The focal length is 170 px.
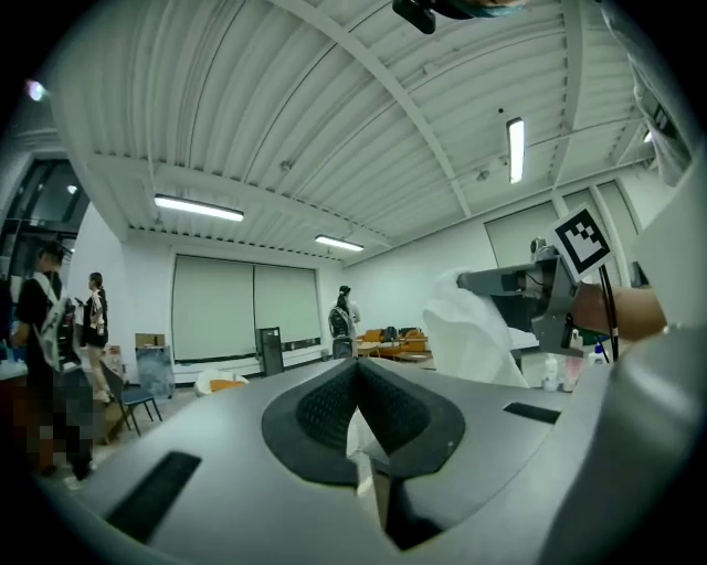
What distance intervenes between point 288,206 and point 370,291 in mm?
3242

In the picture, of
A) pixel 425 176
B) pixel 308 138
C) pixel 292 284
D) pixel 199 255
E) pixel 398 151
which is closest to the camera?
pixel 308 138

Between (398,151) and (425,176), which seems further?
(425,176)

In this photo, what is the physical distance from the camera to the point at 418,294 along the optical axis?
381.0cm

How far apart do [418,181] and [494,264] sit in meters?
2.201

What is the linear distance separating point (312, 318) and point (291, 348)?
1.004 metres

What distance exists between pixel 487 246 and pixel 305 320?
15.409ft

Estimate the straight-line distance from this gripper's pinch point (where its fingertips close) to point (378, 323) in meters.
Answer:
4.625

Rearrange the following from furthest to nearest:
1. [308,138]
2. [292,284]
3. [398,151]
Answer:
[292,284] → [398,151] → [308,138]

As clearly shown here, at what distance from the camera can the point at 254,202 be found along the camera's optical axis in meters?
2.004

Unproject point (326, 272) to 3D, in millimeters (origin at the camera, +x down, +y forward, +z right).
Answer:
(-154, 5084, -877)

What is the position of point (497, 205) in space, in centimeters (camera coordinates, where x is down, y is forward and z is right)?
(-139.6, 253.1, 278.9)

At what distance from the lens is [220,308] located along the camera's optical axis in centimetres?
299.5

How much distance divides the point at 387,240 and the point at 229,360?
14.934ft

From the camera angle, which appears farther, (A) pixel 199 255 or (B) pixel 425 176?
(A) pixel 199 255

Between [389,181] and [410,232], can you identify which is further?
[410,232]

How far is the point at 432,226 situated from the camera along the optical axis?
11.500 feet

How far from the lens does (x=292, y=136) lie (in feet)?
4.371

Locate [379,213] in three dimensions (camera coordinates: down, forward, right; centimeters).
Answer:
(-120.4, 303.0, 46.3)

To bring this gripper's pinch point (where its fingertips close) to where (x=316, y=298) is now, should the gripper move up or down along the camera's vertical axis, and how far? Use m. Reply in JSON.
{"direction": "down", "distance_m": 0.582}

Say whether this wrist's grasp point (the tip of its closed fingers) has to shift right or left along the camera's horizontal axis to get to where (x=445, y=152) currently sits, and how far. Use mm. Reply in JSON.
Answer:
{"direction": "right", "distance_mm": 1134}

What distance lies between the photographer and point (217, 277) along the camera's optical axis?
10.038 ft

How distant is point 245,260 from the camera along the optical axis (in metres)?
3.498

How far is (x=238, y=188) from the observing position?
1.747 metres

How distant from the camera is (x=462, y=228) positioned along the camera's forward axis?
319.3cm

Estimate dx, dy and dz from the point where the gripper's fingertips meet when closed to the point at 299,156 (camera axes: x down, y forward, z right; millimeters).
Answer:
(-1418, 1482, -628)

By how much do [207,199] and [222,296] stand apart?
6.994 feet
